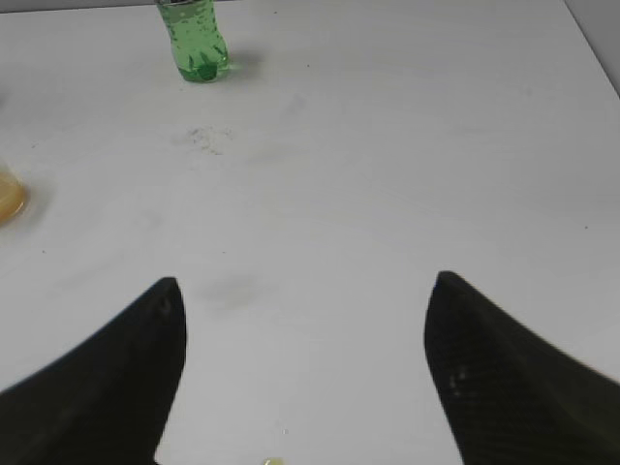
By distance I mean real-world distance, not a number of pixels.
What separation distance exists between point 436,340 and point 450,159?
35.7 cm

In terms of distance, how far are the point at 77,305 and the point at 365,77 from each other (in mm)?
365

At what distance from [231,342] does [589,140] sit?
373 mm

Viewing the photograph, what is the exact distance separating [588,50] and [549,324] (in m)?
0.347

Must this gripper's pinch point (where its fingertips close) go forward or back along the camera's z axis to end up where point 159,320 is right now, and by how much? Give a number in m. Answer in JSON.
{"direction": "back", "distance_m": 0.023}

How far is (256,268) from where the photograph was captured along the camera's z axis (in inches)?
15.33

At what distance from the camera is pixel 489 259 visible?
38.1 centimetres

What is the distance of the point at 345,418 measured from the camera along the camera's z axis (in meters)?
0.316

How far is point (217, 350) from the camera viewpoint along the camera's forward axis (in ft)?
1.146

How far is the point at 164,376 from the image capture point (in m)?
0.102

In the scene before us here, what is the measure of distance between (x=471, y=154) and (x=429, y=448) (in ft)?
0.863

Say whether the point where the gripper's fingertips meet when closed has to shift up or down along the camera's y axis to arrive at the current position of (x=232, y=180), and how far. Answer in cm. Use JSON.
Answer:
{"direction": "up", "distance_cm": 5.8}

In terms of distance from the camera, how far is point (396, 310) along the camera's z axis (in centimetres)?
35.9

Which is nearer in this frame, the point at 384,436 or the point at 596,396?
the point at 596,396

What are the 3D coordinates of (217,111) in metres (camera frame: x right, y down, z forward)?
(-0.101, -0.110, 0.509)

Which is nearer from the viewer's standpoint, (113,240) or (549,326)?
(549,326)

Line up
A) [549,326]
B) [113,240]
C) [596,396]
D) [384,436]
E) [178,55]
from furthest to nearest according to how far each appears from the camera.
[178,55] > [113,240] > [549,326] > [384,436] > [596,396]

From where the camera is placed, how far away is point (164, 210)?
43.2 centimetres

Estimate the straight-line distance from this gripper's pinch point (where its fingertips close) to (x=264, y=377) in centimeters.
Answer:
23.4

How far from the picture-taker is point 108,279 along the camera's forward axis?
392 mm

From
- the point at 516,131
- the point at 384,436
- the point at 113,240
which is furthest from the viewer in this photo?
the point at 516,131

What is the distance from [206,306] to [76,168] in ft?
0.706

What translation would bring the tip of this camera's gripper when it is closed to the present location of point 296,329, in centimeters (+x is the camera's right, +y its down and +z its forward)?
(-1.0, 6.0, 23.4)

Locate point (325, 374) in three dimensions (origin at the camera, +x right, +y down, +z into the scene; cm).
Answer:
(0.9, 11.2, 33.4)

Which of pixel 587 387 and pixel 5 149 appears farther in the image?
pixel 5 149

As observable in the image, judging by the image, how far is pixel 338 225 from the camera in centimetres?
41.0

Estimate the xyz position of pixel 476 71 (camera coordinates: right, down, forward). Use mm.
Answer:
(179, -157, 522)
